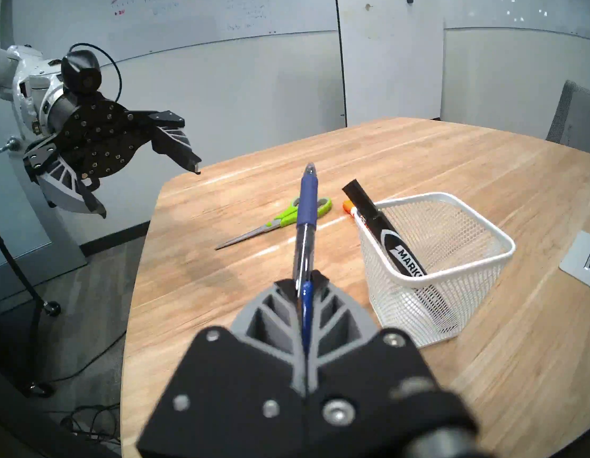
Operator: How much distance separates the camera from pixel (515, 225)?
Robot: 33.2 cm.
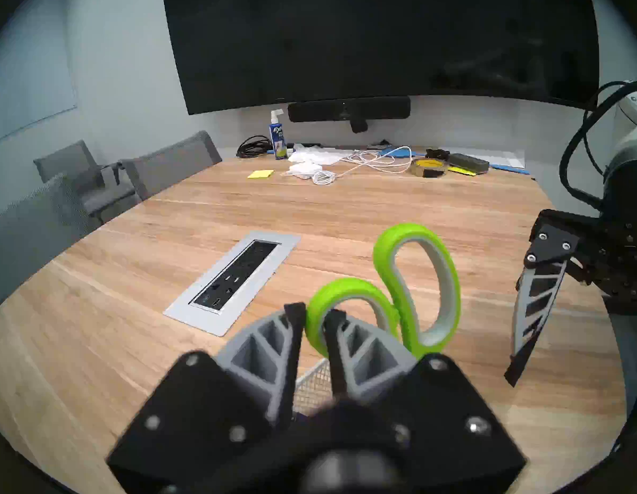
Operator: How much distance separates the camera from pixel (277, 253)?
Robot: 47.0 cm.
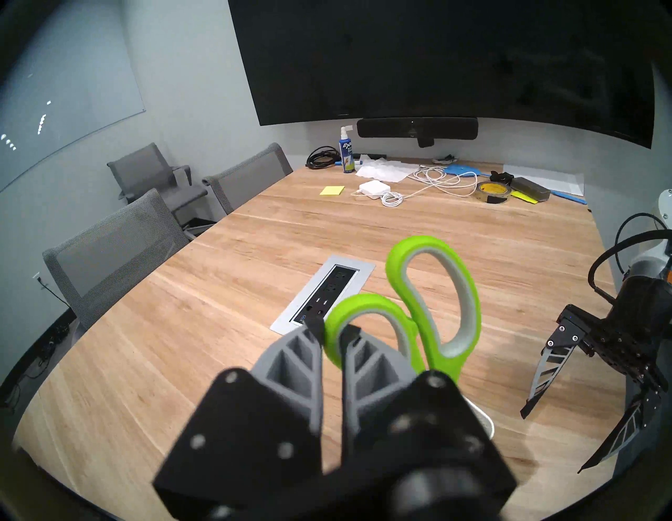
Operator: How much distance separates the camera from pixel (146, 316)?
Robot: 56.1 cm.
